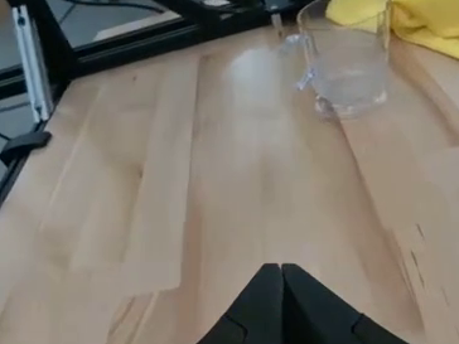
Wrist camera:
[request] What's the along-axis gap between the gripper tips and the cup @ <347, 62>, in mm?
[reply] Looks like 265 mm.
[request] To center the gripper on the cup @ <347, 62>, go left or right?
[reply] The cup @ <347, 62>? right.
